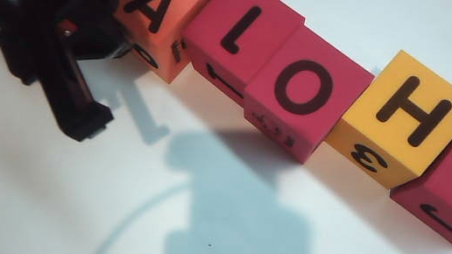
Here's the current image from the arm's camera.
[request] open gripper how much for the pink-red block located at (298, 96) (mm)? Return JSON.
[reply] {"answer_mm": 50}
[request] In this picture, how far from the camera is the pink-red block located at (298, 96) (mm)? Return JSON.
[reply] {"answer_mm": 219}
